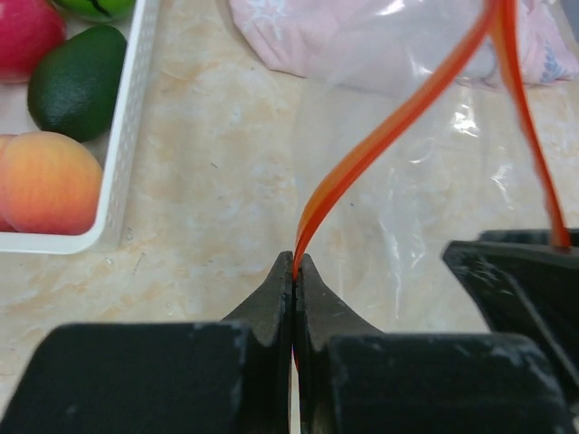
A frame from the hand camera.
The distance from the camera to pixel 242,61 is 34.7 cm.
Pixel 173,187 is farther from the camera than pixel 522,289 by 16.3 cm.
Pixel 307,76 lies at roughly 35.4 cm from the camera.
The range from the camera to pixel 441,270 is 34.3 cm.
